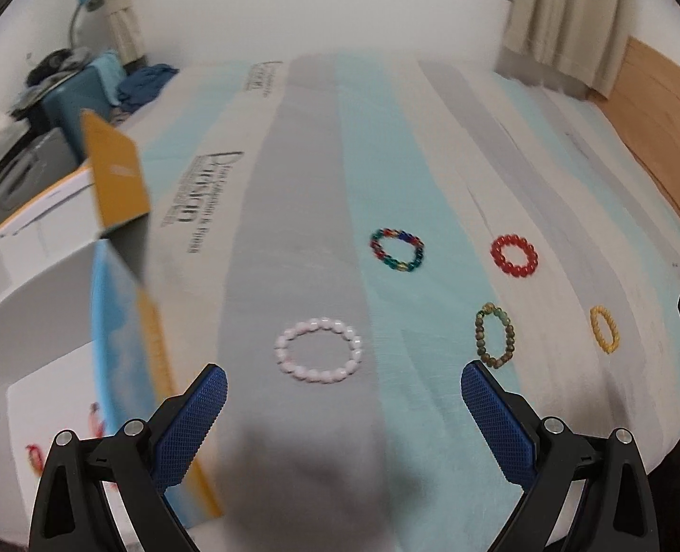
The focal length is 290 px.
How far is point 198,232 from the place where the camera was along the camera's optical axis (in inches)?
13.75

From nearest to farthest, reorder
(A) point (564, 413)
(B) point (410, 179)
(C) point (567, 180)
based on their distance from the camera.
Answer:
(A) point (564, 413), (B) point (410, 179), (C) point (567, 180)

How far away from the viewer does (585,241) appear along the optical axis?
1.219 feet

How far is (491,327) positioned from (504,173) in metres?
0.355

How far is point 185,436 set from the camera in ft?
0.231

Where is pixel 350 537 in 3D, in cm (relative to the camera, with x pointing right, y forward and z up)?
(0.8, 16.3, -20.9)

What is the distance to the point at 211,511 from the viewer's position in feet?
0.504

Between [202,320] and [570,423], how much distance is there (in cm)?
40.8

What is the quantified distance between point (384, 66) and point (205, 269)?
35.42 inches

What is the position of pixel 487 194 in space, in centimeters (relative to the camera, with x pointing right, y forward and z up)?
(24.1, 42.3, 13.6)

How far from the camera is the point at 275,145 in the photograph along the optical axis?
49.2 centimetres

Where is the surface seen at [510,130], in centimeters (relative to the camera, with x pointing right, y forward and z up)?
(44.9, 60.9, 39.2)

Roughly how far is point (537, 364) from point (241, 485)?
0.312 metres

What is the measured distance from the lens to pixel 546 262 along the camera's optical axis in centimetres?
33.6

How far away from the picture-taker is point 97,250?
0.178m

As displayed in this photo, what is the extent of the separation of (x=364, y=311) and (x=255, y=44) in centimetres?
109.3

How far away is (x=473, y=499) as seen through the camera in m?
0.178

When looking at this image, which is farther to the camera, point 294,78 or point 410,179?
point 294,78

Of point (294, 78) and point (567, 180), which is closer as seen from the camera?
point (567, 180)

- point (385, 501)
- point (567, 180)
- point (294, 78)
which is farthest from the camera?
point (294, 78)

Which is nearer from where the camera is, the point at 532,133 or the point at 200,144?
the point at 200,144

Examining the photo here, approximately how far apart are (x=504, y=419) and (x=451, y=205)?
379 mm

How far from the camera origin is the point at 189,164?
0.463m
